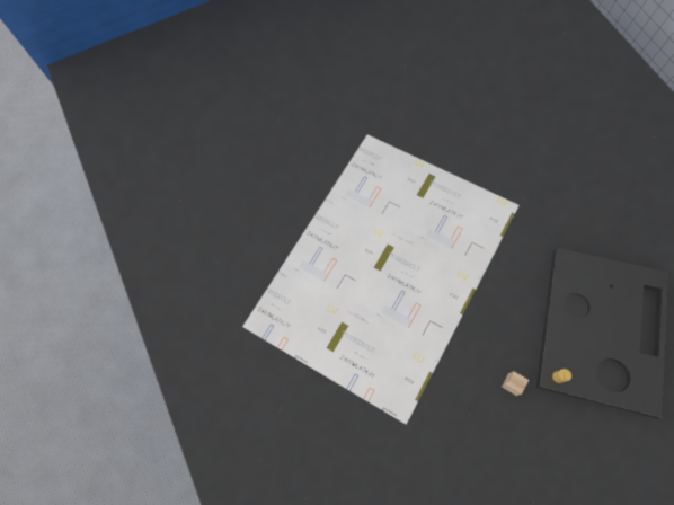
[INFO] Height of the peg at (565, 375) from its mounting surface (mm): 17 mm
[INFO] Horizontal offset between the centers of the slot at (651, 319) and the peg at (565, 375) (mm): 124 mm
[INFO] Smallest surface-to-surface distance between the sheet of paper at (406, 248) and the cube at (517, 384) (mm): 70 mm
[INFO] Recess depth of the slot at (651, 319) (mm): 9 mm
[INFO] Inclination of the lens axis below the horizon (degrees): 68 degrees
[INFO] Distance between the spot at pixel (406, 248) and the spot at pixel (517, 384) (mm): 193 mm
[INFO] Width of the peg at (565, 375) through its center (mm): 12 mm
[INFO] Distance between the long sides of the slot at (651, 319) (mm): 19 mm
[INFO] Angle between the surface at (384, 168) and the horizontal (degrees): 0 degrees
